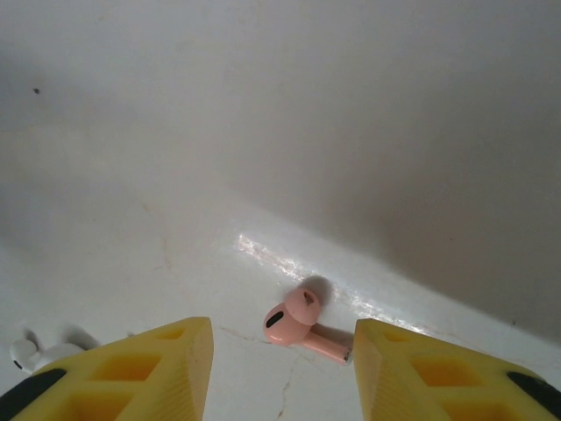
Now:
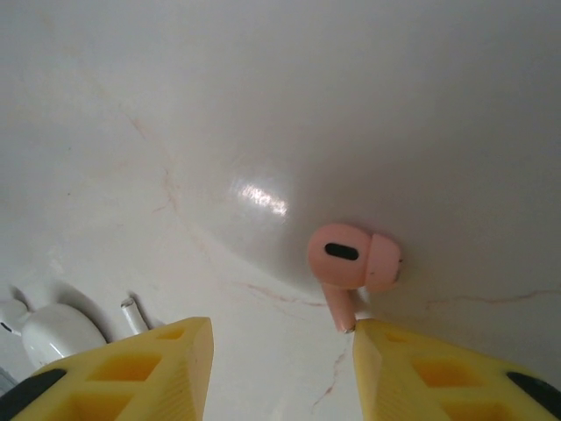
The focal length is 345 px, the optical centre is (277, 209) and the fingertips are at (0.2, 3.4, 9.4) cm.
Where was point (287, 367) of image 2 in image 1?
[249, 394]
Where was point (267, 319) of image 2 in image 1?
[234, 355]
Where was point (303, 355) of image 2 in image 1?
[260, 384]
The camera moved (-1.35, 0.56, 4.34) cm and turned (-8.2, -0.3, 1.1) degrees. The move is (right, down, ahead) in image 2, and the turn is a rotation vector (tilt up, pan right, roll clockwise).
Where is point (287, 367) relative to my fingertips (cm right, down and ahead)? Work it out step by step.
Match in image 1: (249, 394)
Lens distortion: small
Corrected for the turn = (249, 394) rotated by (8.2, 0.3, -1.1) degrees = (255, 335)
Shift in x = 255 - 287 = -32 px
Pixels from centre = 255 - 277 = -22 px
Depth = (focal length · move right - pixels from centre · move ahead) / shift = (345 · (-1.35) - (-22) · 4.34) / (-32) = (-465.75 - (-95.48)) / (-32) = -370.27 / (-32) = 11.6 cm
Right of the camera = (x - centre x) · depth / focal length = (287 - 277) · 11.6 / 345 = 0.3 cm
Down from the camera = (y - centre y) · depth / focal length = (367 - 209) · 11.6 / 345 = 5.3 cm
Offset = (right, down, depth) - fingertips = (0.3, 5.3, 11.6) - (0.2, 3.4, 9.4) = (0.1, 1.9, 2.2) cm
Is that point where the fingertips would close? no
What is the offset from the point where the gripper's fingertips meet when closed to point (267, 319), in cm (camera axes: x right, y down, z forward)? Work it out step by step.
Match in image 1: (234, 355)
Lens distortion: small
Corrected for the turn = (234, 355) rotated by (8.2, 0.3, -1.1) degrees = (240, 300)
Shift in x = 240 - 267 = -27 px
Pixels from centre = 240 - 277 = -37 px
Depth = (focal length · move right - pixels from centre · move ahead) / shift = (345 · (-1.35) - (-37) · 4.34) / (-27) = (-465.75 - (-160.58)) / (-27) = -305.17 / (-27) = 11.3 cm
Right of the camera = (x - centre x) · depth / focal length = (267 - 277) · 11.3 / 345 = -0.3 cm
Down from the camera = (y - centre y) · depth / focal length = (319 - 209) · 11.3 / 345 = 3.6 cm
Offset = (right, down, depth) - fingertips = (-0.3, 3.6, 11.3) - (0.2, 3.4, 9.4) = (-0.5, 0.2, 1.9) cm
Is that point where the fingertips would close? no
